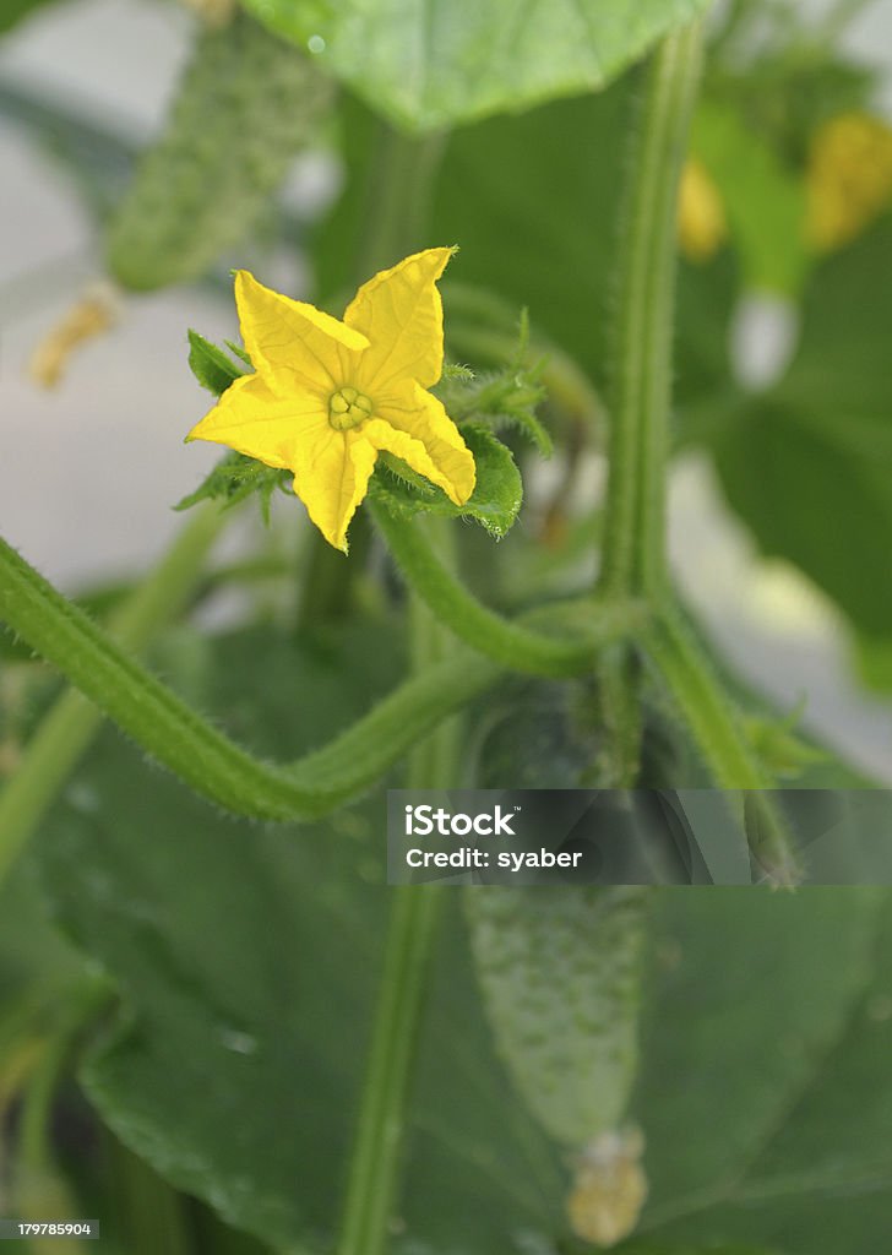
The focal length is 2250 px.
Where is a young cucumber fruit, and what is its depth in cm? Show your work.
Position in the image: (571, 1028)
Endpoints: (543, 885), (614, 1242)
Span in the image = √((614 − 543)² + (1242 − 885)²) = 364 px
Real span ≈ 6.0 cm
Depth = focal length × real span ÷ span in the image = 2250 × 6.0 ÷ 364 = 37.1 cm
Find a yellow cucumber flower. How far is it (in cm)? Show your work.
Position in the image: (346, 392)
Endpoints: (257, 460), (451, 254)
Span in the image = √((451 − 257)² + (460 − 254)²) = 283 px
Real span ≈ 3.5 cm
Depth = focal length × real span ÷ span in the image = 2250 × 3.5 ÷ 283 = 27.8 cm
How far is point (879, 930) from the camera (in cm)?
50.6
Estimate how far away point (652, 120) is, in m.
0.39
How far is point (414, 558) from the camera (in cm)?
31.7
